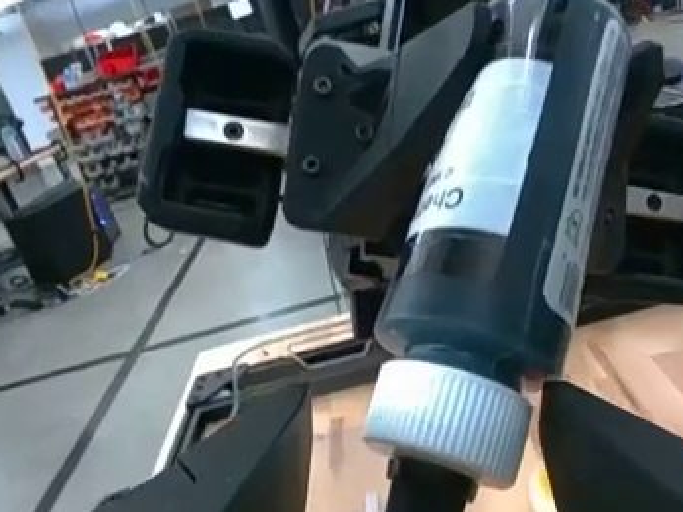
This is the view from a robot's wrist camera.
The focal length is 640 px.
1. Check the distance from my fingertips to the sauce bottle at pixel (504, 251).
approx. 29 mm
